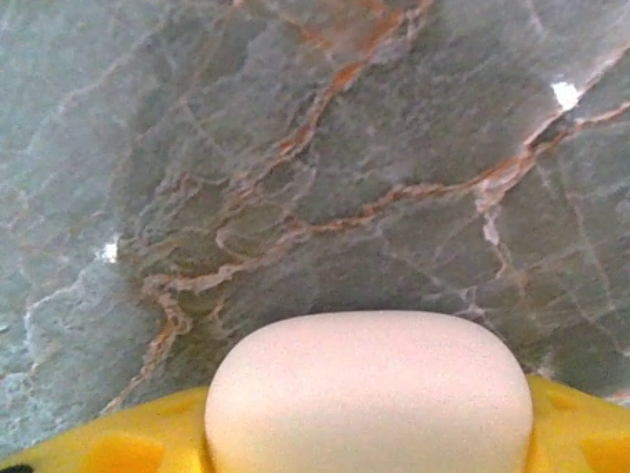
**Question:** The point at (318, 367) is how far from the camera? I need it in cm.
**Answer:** 7 cm

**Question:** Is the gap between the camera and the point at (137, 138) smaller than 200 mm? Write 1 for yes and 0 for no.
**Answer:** 1

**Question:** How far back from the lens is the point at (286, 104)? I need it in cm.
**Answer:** 6 cm

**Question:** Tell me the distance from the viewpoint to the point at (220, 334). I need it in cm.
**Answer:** 9 cm

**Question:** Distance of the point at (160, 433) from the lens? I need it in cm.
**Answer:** 8 cm

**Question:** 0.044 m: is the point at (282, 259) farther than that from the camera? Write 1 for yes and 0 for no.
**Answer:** 1

